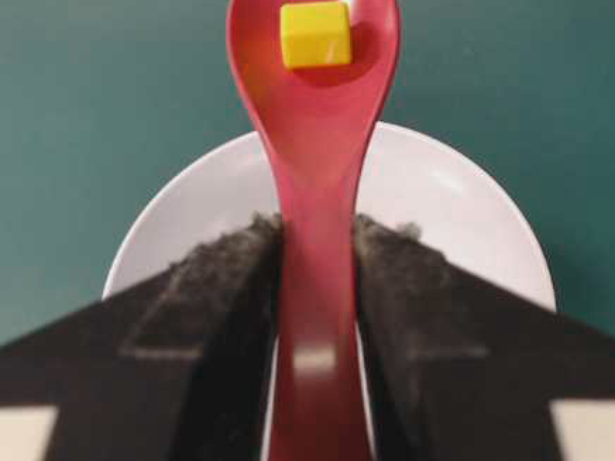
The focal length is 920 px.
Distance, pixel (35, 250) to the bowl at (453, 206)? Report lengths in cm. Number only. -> 18.6
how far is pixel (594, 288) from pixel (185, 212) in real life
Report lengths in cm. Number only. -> 16.7
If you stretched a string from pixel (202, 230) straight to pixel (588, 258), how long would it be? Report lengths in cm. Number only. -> 16.0
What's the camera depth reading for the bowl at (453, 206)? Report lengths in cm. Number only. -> 33.6
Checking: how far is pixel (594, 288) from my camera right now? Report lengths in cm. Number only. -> 37.0
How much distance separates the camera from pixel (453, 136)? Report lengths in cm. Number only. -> 41.2
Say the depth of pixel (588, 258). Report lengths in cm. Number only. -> 37.7
